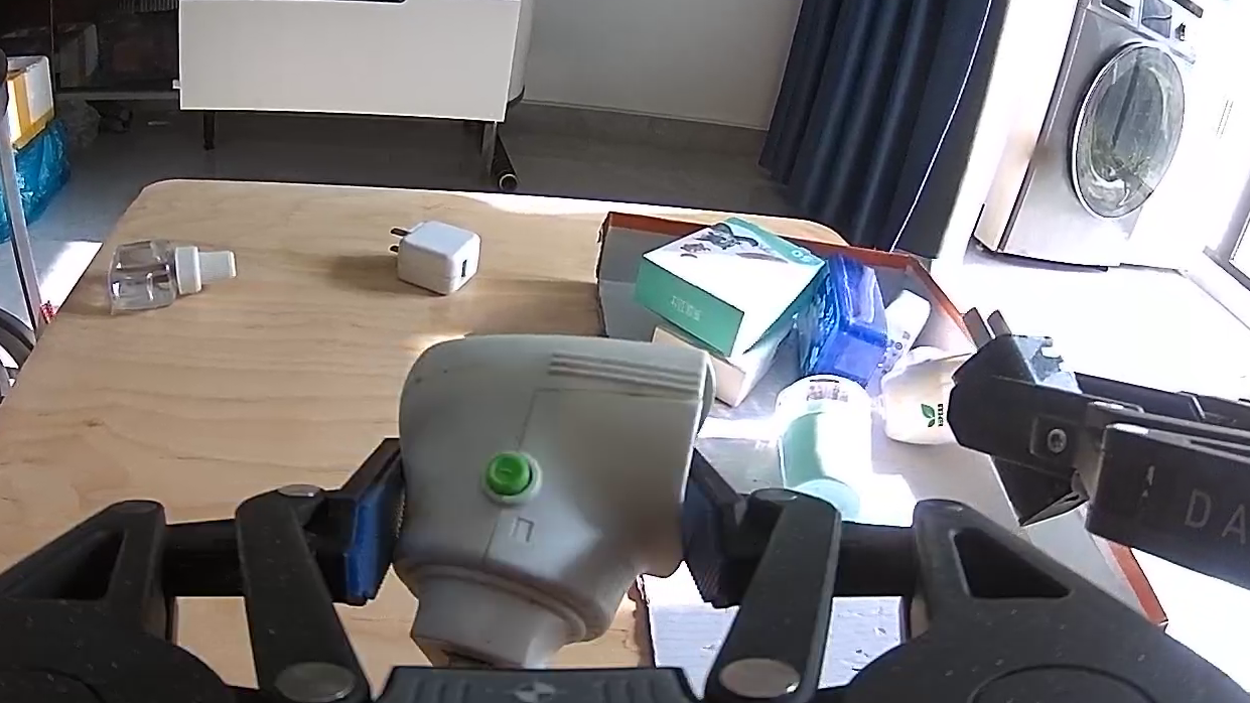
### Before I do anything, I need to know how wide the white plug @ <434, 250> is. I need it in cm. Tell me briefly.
Best guess: 4.3 cm.

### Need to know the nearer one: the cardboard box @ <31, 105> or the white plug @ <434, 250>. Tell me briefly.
The white plug is closer.

